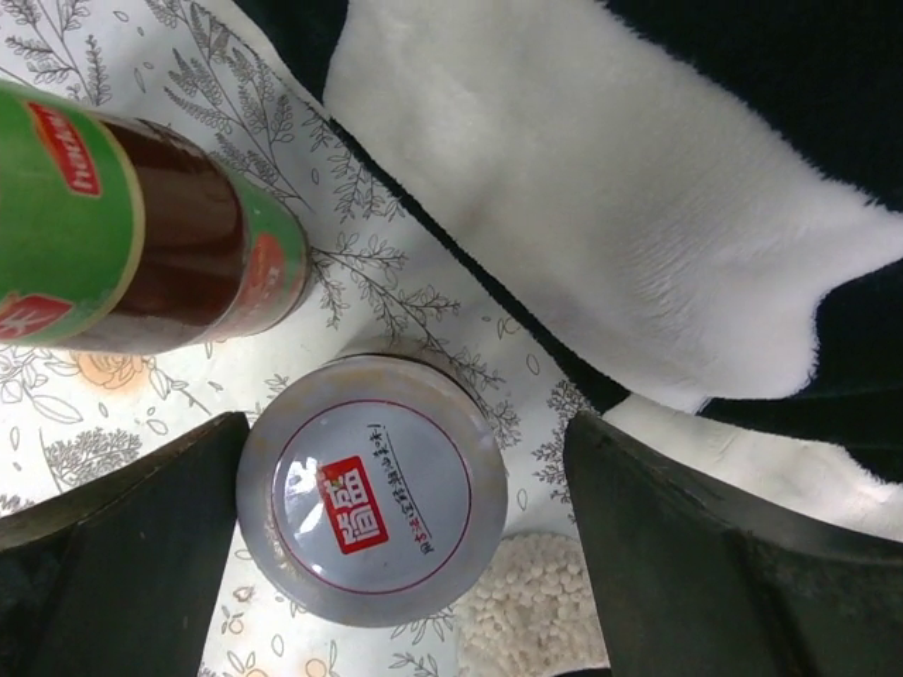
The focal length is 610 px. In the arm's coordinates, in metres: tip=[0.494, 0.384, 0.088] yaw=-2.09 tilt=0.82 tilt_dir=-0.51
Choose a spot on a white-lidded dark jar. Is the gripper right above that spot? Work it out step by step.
White-lidded dark jar: at (373, 488)
Going straight down, the gripper lands at: (404, 420)
Error right in the image ≈ -0.006 m
Error up in the image ≈ -0.012 m
Image right, in the arm's axes = (cos(yaw), sin(yaw)) = (cos(-2.09), sin(-2.09)) = (-0.496, -0.868)
Image up, in the arm's axes = (-sin(yaw), cos(yaw)) = (0.868, -0.496)
Move = error right × image right + error up × image up = -0.006 × (-0.496, -0.868) + (-0.012) × (0.868, -0.496) = (-0.007, 0.011) m
New position = tip + move = (0.494, 0.384) + (-0.007, 0.011) = (0.487, 0.395) m
Distance to move = √((-0.007)² + 0.011²) = 0.013 m
Lined up (within 0.02 m)? 0.013 < 0.02, so yes
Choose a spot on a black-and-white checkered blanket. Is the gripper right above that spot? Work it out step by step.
Black-and-white checkered blanket: at (651, 212)
Going straight down, the gripper lands at: (404, 420)
Error right in the image ≈ 0.046 m
Error up in the image ≈ 0.045 m
Image right, in the arm's axes = (cos(yaw), sin(yaw)) = (cos(-2.09), sin(-2.09)) = (-0.496, -0.868)
Image up, in the arm's axes = (-sin(yaw), cos(yaw)) = (0.868, -0.496)
Move = error right × image right + error up × image up = 0.046 × (-0.496, -0.868) + 0.045 × (0.868, -0.496) = (0.016, -0.062) m
New position = tip + move = (0.494, 0.384) + (0.016, -0.062) = (0.510, 0.322) m
Distance to move = √(0.016² + (-0.062)²) = 0.064 m
Lined up (within 0.02 m)? 0.064 ≥ 0.02, so no
